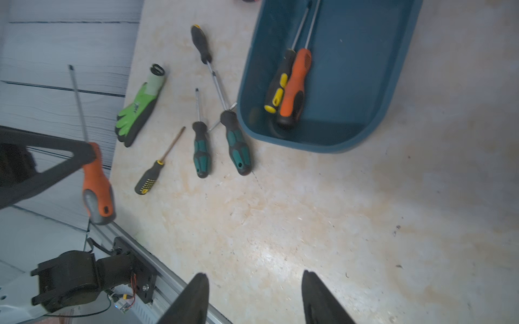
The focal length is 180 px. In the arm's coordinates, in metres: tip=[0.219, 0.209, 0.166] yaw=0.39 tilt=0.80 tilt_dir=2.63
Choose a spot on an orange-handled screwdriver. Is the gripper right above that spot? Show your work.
Orange-handled screwdriver: pixel (97, 182)
Where the gripper would land: (324, 232)
Gap right in the picture: about -0.183 m
Gap up in the picture: about 0.052 m
Picture right, in the arm's axes = (cos(yaw), sin(yaw)) = (cos(0.39), sin(0.39)) = (0.925, 0.380)
Picture up, in the arm's axes = (-sin(yaw), cos(yaw)) = (-0.380, 0.925)
Move = gap right * picture right + gap up * picture up = -0.183 * (0.925, 0.380) + 0.052 * (-0.380, 0.925) = (-0.189, -0.021) m
New position = tip + move = (0.219, 0.209) + (-0.189, -0.021) = (0.030, 0.188) m
Length of the move = sqrt((-0.189)^2 + (-0.021)^2) = 0.190 m
Lined up (within 0.02 m)? 0.190 >= 0.02, so no
